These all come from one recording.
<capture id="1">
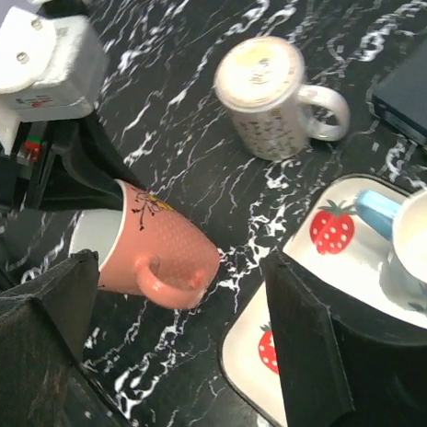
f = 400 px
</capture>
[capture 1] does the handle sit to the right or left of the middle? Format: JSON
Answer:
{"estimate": "right"}
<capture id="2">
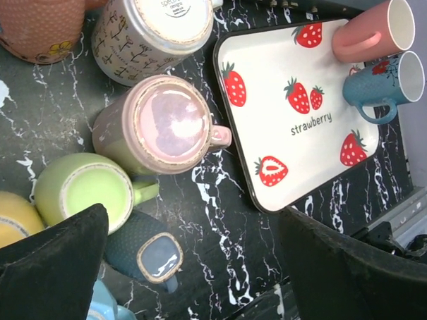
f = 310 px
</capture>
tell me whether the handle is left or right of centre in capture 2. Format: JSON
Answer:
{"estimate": "left"}
